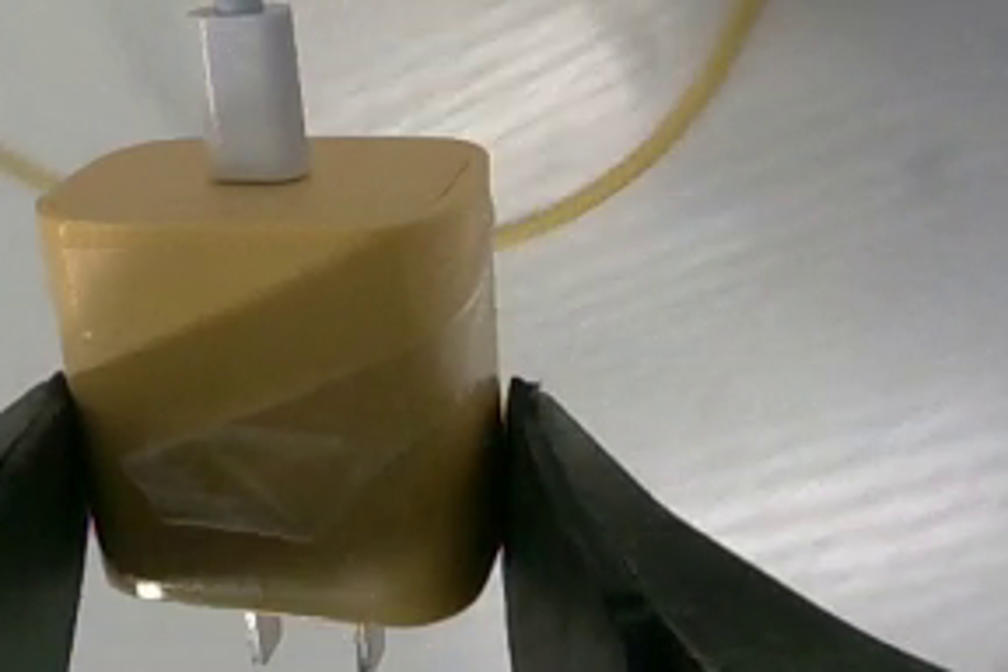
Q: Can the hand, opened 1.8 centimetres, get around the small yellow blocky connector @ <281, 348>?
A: no
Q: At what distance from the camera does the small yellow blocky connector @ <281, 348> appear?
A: Its depth is about 12.4 centimetres.
